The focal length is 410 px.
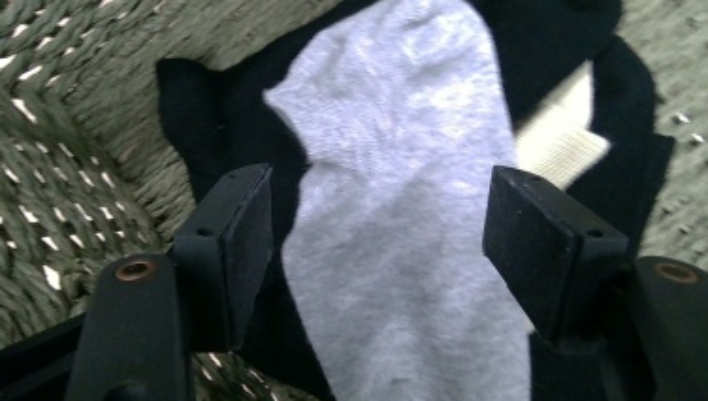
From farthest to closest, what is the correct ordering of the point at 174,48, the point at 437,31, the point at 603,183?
the point at 174,48 → the point at 603,183 → the point at 437,31

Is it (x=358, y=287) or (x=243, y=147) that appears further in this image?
(x=243, y=147)

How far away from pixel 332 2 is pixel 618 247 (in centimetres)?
13.1

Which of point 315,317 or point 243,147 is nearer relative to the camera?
point 315,317

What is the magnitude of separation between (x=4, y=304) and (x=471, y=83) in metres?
0.128

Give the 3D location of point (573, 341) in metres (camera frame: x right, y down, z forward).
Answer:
(0.040, 0.026, 0.075)

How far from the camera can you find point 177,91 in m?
0.138

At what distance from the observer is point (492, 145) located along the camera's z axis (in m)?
0.124

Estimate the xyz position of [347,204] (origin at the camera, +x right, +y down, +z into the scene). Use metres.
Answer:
(-0.002, 0.001, 0.119)

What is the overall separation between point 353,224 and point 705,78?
0.468ft

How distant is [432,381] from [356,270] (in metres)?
0.042

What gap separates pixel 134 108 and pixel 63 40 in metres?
0.032

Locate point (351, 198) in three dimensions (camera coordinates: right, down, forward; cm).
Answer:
(-0.1, -0.1, 11.9)

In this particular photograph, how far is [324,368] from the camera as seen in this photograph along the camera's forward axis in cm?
12.1

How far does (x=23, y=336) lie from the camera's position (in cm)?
8.4

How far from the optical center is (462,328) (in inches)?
4.86

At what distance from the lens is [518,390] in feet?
0.404

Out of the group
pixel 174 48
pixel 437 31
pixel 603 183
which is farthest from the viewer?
pixel 174 48

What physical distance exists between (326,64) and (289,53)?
0.118 feet

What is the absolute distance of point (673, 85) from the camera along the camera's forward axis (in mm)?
150

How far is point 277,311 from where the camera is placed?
0.452 ft

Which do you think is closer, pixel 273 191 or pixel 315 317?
pixel 315 317

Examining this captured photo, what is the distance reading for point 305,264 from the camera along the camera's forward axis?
4.72 inches
